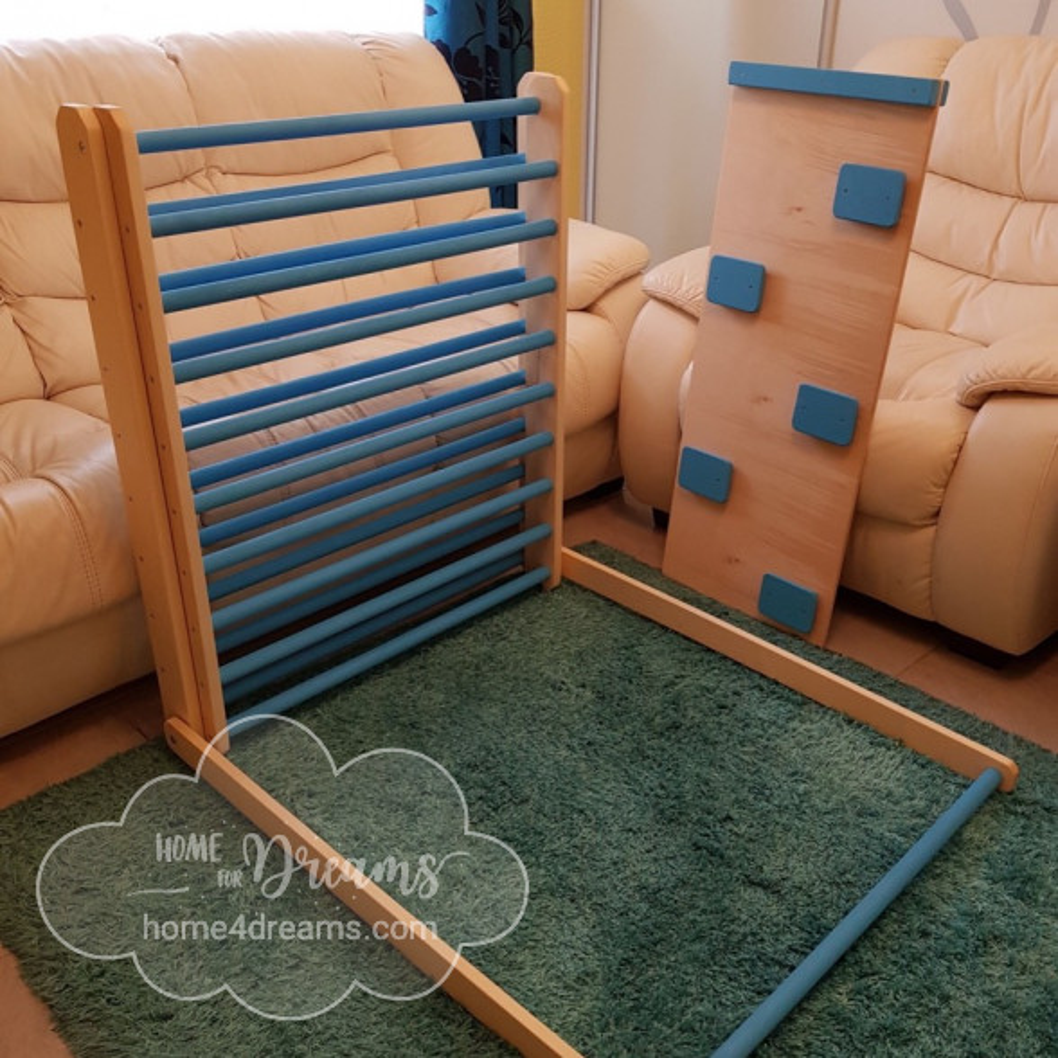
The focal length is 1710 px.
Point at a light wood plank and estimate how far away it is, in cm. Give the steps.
Position in the image: (790, 672)
Edges: (564, 560), (1013, 780)
Span in pixels = √((1013 - 564)² + (780 - 560)²) = 500 px
Physical span ≈ 89.9 cm
Distance = focal length · physical span / span in pixels = 1710 · 89.9 / 500 = 307.5 cm
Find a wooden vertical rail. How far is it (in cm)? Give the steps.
Position in the image: (134, 414)
Edges: (74, 107), (193, 727)
Span in pixels = √((193 - 74)² + (727 - 107)²) = 631 px
Physical span ≈ 96.9 cm
Distance = focal length · physical span / span in pixels = 1710 · 96.9 / 631 = 262.6 cm
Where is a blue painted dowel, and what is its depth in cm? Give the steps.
Position in the image: (342, 198)
Edges: (152, 227), (555, 166)
Span in pixels = √((555 - 152)² + (227 - 166)²) = 408 px
Physical span ≈ 64.1 cm
Distance = focal length · physical span / span in pixels = 1710 · 64.1 / 408 = 268.7 cm
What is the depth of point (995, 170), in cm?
364.2
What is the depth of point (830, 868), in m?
2.674
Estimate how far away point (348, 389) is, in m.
2.855
